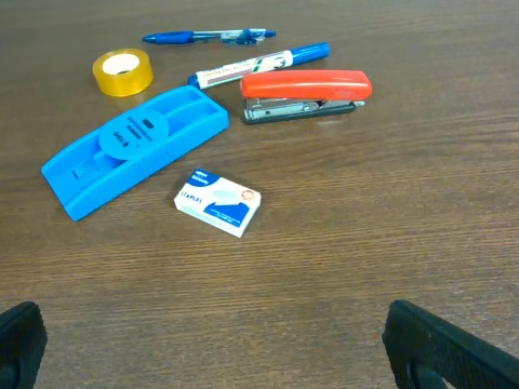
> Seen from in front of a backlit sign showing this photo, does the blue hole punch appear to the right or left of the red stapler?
left
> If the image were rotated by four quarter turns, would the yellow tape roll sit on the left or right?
left
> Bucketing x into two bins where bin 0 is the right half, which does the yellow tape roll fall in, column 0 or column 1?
column 1
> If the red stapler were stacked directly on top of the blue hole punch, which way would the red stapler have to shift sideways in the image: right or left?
left
